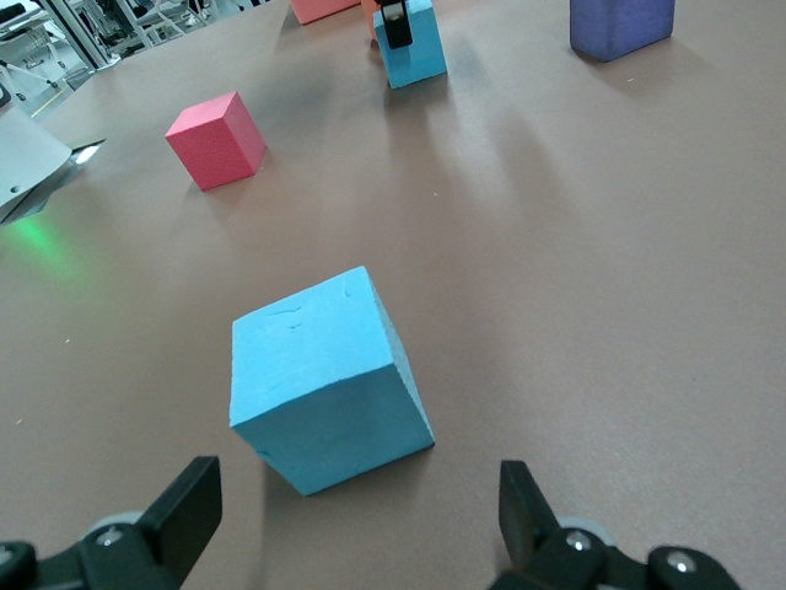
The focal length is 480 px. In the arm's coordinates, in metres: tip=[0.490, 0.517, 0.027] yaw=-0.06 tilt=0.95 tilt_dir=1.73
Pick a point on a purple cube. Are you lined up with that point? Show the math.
Purple cube: at (609, 30)
Spot straight below the gripper: (397, 510)
Gap right in the picture ≈ 0.193 m
Gap up in the picture ≈ 0.336 m
Picture right, in the arm's axes = (cos(yaw), sin(yaw)) = (cos(-0.06), sin(-0.06)) = (0.998, -0.060)
Picture up, in the arm's axes = (-sin(yaw), cos(yaw)) = (0.060, 0.998)
Move = gap right * picture right + gap up * picture up = 0.193 * (0.998, -0.060) + 0.336 * (0.060, 0.998) = (0.213, 0.324) m
Goal = tip + move = (0.490, 0.517) + (0.213, 0.324) = (0.703, 0.841) m
Distance to move = sqrt(0.213^2 + 0.324^2) = 0.388 m
Lined up (within 0.02 m)? 0.388 >= 0.02, so no
